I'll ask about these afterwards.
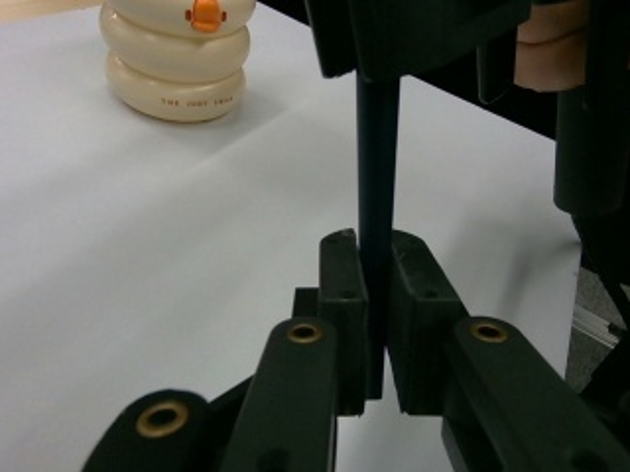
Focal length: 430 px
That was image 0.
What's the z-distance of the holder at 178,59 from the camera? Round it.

The depth is 0.28 meters.

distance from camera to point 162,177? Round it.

Somewhere near 0.28 meters.

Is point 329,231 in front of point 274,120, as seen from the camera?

Yes.

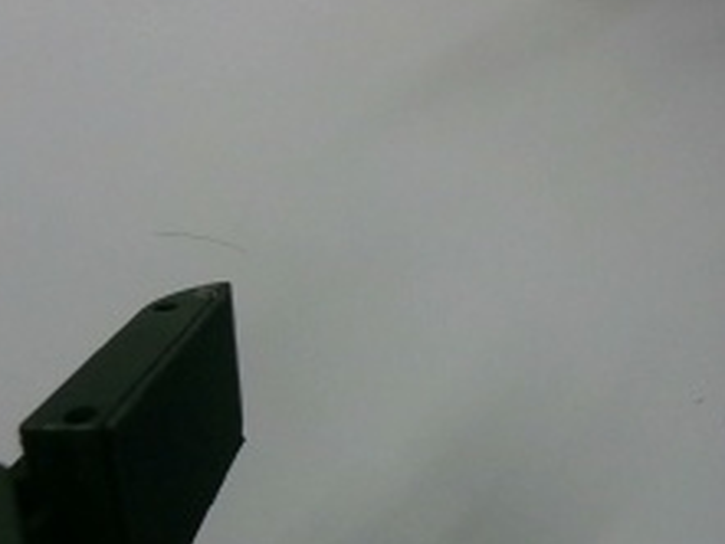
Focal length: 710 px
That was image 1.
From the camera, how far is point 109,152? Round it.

Roughly 0.25 meters from the viewpoint.

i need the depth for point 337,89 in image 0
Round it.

Roughly 0.42 meters from the viewpoint.

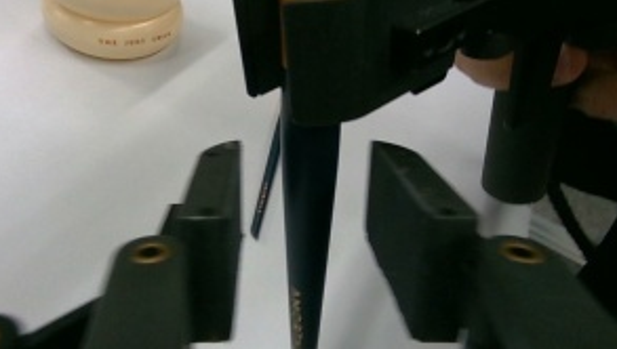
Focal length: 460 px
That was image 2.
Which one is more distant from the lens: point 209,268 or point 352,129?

Point 352,129, I'd say.

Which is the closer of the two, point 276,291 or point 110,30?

The nearer one is point 276,291.

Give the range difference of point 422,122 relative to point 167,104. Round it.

Roughly 0.06 meters farther from the camera.

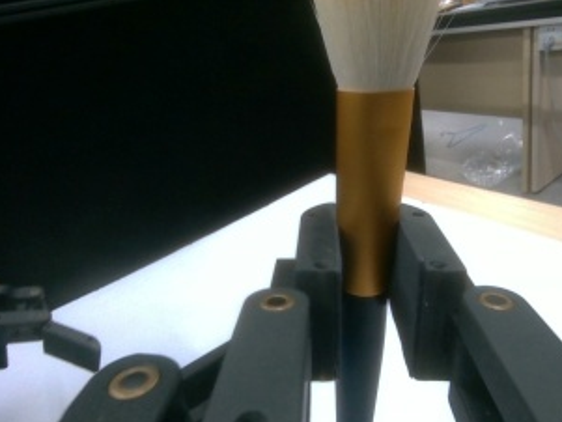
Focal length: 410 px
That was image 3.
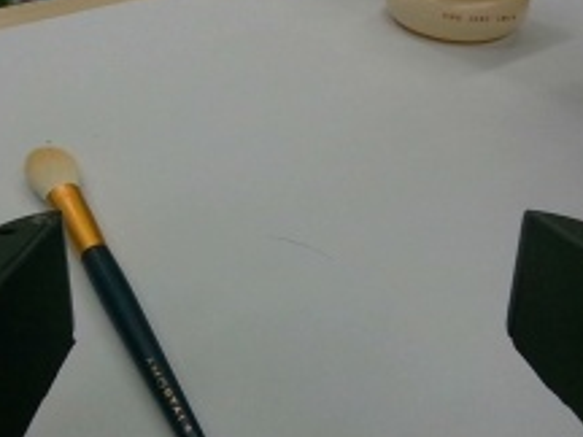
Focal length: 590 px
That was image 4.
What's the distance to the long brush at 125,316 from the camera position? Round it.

About 0.20 meters.

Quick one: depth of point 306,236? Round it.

I'd estimate 0.26 meters.

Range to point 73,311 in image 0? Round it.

The depth is 0.20 meters.

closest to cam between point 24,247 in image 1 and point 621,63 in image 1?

Point 24,247 in image 1 is closer to the camera.

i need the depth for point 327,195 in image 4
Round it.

About 0.28 meters.

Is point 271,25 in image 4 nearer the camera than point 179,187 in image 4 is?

No.

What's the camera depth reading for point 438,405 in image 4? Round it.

The depth is 0.20 meters.

